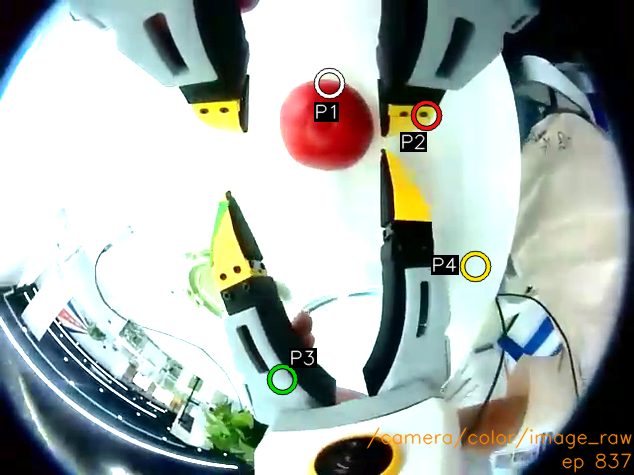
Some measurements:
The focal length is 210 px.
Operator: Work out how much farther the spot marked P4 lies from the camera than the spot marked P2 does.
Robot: 0.125 meters farther.
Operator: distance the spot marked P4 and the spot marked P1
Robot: About 0.259 meters.
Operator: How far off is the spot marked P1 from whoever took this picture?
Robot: Estimated at 0.117 meters.
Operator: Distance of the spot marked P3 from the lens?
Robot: About 0.084 meters from the camera.
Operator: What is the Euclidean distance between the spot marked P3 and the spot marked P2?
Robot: They're about 0.142 meters apart.
